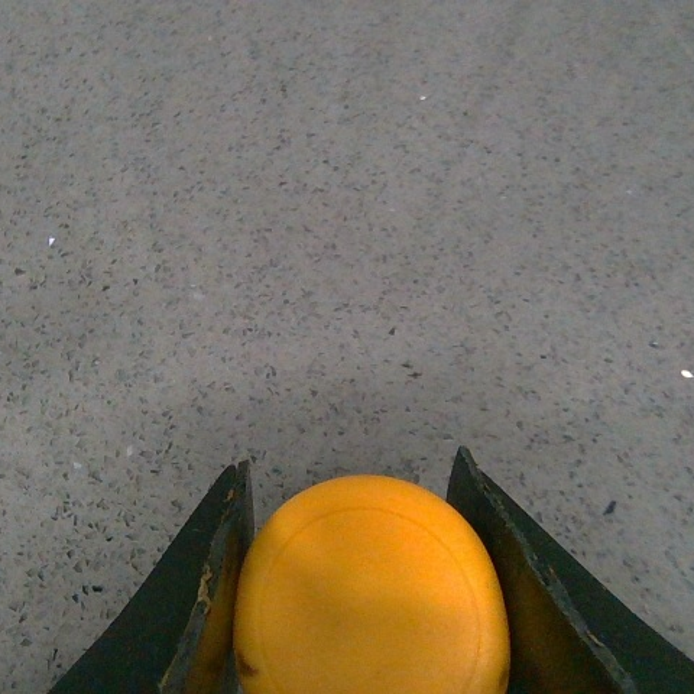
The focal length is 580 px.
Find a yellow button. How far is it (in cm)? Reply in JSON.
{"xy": [370, 592], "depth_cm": 7.5}
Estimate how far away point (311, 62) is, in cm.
26.5
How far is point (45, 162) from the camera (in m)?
0.222
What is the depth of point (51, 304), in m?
0.192
